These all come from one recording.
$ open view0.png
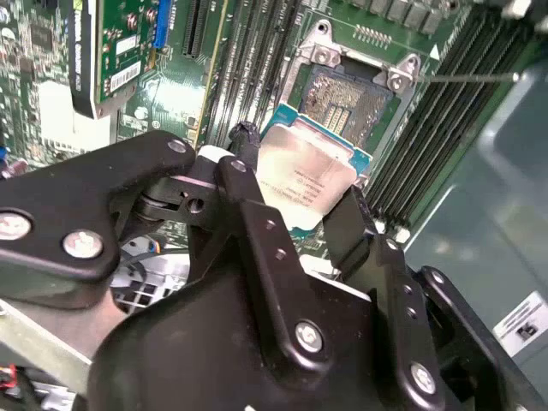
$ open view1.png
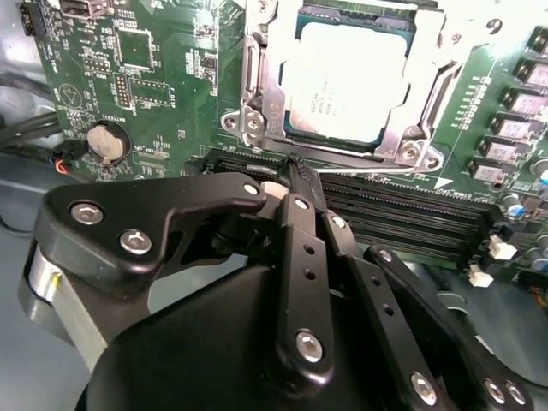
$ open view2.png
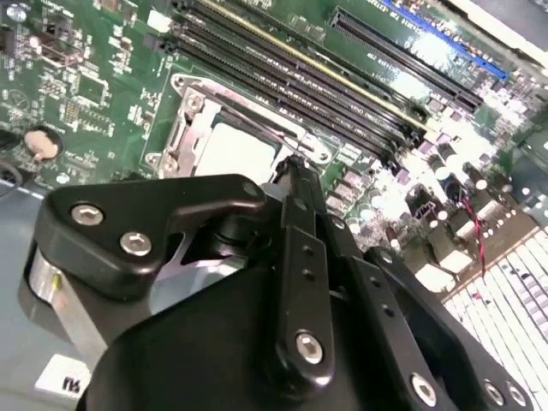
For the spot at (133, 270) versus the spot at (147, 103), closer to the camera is the spot at (133, 270).
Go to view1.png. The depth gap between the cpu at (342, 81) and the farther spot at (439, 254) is 5 cm.
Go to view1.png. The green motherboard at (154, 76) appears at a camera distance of 16 cm.
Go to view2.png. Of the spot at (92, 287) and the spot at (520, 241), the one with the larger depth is the spot at (520, 241).
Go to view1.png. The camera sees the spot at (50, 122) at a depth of 20 cm.
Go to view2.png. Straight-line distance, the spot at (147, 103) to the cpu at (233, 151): 6 cm.
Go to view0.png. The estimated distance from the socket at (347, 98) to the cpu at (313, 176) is 9 cm.
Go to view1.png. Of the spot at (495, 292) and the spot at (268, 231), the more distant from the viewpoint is the spot at (495, 292).
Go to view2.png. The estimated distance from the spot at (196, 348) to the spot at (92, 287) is 3 cm.
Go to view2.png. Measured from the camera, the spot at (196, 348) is 6 cm away.
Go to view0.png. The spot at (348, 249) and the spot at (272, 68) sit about 13 cm from each other.
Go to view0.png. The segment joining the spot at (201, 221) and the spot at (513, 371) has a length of 10 cm.
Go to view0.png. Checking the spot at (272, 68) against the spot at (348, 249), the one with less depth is the spot at (348, 249).
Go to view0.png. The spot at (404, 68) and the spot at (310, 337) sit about 19 cm from each other.
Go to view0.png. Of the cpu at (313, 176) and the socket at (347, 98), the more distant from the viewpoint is the socket.
